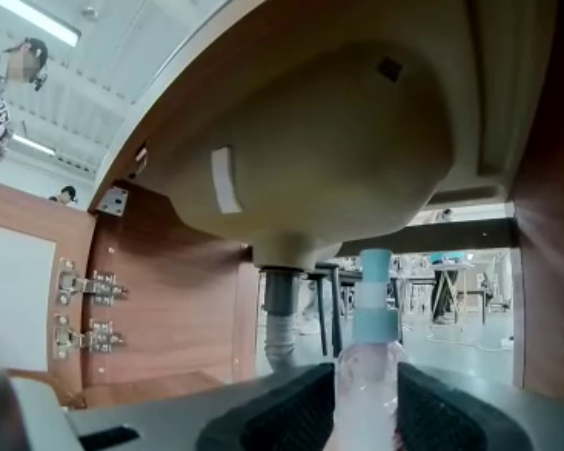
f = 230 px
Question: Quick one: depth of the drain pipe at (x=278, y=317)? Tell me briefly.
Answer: 26 centimeters, roughly.

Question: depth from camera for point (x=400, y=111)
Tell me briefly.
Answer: Roughly 14 centimeters from the viewpoint.

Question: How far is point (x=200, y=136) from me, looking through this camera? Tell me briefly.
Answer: That's 25 centimeters.

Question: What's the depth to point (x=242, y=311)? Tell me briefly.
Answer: Approximately 55 centimeters.

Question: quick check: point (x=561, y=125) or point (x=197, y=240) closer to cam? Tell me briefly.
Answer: Point (x=561, y=125).

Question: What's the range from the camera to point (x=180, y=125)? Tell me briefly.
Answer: Estimated at 25 centimeters.

